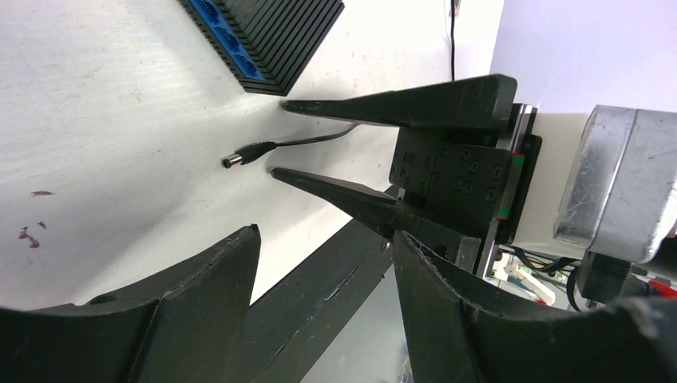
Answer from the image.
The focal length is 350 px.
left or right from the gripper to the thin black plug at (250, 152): left
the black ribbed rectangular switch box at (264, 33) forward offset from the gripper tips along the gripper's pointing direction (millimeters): 63
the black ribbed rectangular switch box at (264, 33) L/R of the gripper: left
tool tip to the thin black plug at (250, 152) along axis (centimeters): 5.5
